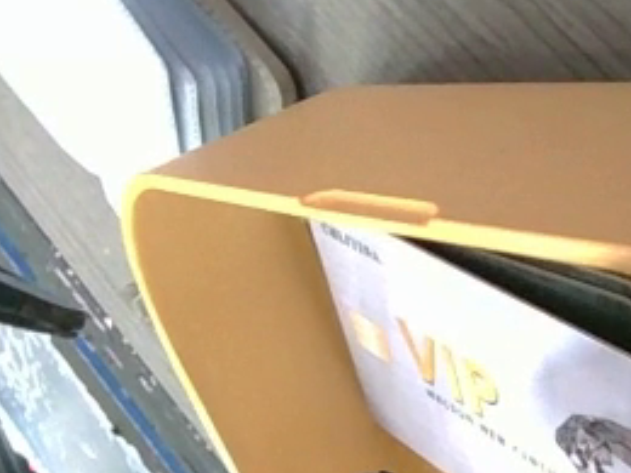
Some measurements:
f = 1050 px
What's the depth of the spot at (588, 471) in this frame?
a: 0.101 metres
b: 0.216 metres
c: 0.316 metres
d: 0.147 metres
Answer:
d
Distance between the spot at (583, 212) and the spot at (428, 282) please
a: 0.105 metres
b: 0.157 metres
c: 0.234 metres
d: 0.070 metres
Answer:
d
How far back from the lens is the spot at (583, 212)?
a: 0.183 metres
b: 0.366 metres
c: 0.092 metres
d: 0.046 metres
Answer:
c
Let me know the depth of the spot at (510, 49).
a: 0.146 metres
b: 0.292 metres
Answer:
a
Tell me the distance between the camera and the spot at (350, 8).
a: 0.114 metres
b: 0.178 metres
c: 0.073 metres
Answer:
b
